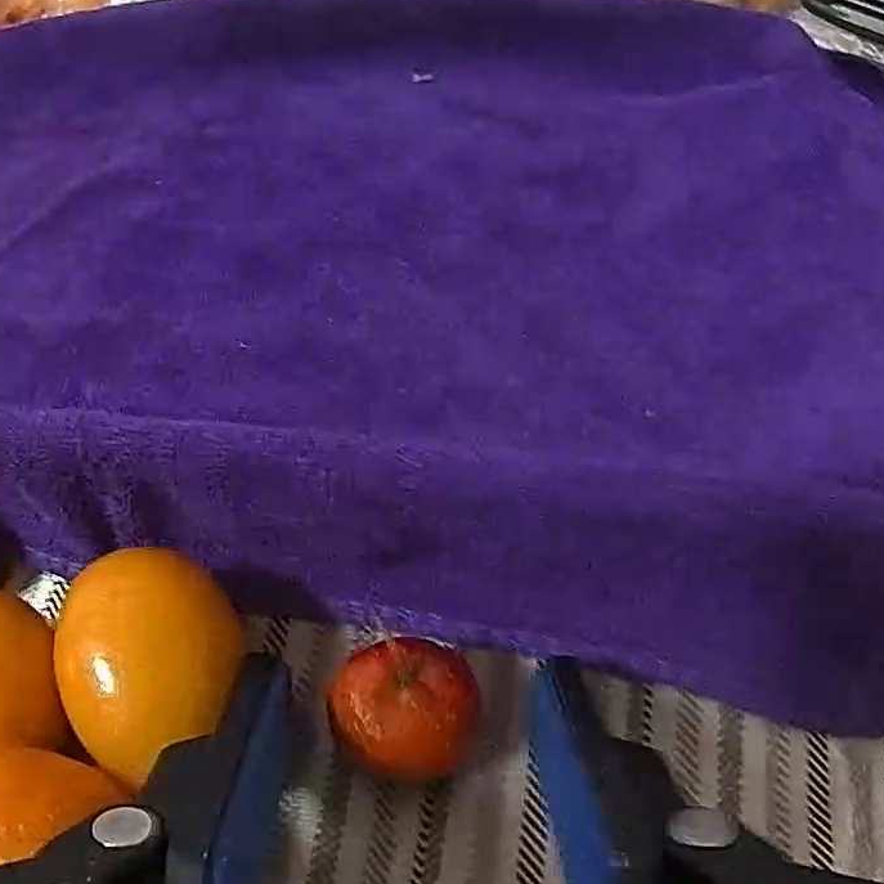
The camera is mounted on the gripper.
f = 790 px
To place the small red-orange fruit seen at (405, 709) at the purple towel seen at (395, 319), would a person move it down or up in the picture?
up
Toward the small red-orange fruit seen at (405, 709): does the purple towel seen at (395, 319) go closer to the camera or farther from the camera?
closer
Given a 4 centimeters finger opening, is the small red-orange fruit seen at (405, 709) too wide? Write 1 for yes and 0 for no.
0
